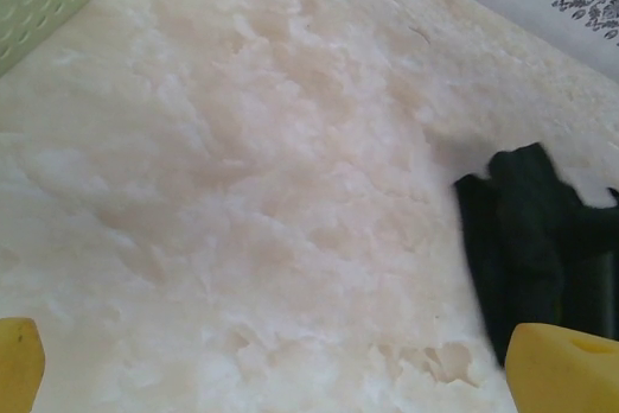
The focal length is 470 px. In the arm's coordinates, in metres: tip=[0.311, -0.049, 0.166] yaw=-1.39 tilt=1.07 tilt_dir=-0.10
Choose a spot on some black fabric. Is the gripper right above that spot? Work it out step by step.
Black fabric: pixel (528, 223)
Going straight down, the gripper lands at: (120, 406)
Gap right in the picture: about 0.234 m
Gap up in the picture: about 0.115 m
Picture right, in the arm's axes = (cos(yaw), sin(yaw)) = (cos(-1.39), sin(-1.39)) = (0.180, -0.984)
Picture up, in the arm's axes = (-sin(yaw), cos(yaw)) = (0.984, 0.180)
Move = gap right * picture right + gap up * picture up = 0.234 * (0.180, -0.984) + 0.115 * (0.984, 0.180) = (0.155, -0.210) m
Target = tip + move = (0.311, -0.049) + (0.155, -0.210) = (0.466, -0.259) m
Length of the move = sqrt(0.155^2 + (-0.210)^2) = 0.261 m
Lined up (within 0.02 m)? 0.261 >= 0.02, so no
